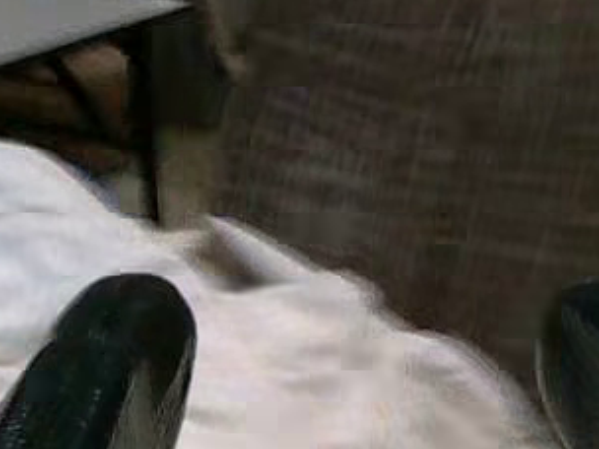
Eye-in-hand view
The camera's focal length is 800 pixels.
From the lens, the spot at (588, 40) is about 17 inches away.
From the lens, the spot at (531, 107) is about 18 inches away.
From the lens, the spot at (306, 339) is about 12 inches away.
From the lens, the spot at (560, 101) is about 18 inches away.
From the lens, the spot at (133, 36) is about 44 inches away.
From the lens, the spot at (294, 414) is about 11 inches away.
